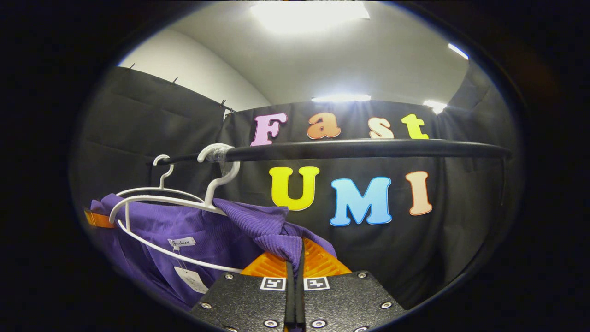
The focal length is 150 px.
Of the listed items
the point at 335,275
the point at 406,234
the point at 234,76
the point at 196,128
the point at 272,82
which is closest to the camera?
the point at 335,275

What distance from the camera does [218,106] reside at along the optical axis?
1.342 metres

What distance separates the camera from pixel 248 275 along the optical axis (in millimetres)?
64

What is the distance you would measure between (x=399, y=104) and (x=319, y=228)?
4.332 ft

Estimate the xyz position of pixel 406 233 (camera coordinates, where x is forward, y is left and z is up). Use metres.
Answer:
(0.664, -0.710, -0.460)

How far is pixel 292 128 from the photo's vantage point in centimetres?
119.5

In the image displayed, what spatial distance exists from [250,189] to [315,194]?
1.606 ft

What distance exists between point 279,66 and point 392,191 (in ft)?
9.570

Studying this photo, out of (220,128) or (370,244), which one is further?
(220,128)

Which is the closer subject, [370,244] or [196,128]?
[370,244]

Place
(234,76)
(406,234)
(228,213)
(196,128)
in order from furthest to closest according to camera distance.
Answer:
(234,76) > (196,128) > (406,234) > (228,213)

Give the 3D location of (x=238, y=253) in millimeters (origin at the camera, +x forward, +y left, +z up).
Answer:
(143, 69, -115)

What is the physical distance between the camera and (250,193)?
3.473 feet

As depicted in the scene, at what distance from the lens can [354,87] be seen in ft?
8.579

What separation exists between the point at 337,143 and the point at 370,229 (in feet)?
2.867

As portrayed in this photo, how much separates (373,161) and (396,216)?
0.446 m

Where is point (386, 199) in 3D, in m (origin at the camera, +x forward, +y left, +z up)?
(0.779, -0.561, -0.213)

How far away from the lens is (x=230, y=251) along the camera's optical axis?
0.145m

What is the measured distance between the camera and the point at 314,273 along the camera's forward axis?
7.3 cm

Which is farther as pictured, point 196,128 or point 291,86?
point 291,86

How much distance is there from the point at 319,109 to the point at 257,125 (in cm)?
57.9

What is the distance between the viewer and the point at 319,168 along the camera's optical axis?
3.292 feet

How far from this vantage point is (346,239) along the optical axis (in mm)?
767
